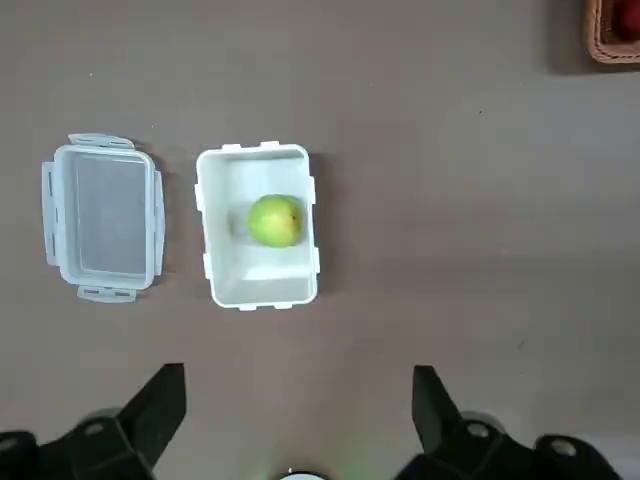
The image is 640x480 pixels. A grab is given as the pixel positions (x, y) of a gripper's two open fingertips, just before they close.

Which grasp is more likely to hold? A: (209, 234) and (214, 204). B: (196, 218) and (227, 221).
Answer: B

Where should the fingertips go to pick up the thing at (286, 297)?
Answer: [[293, 206], [331, 183]]

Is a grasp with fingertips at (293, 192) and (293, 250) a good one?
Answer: No

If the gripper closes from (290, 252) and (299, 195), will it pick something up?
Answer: No

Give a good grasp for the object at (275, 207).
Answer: [[271, 191], [277, 249]]

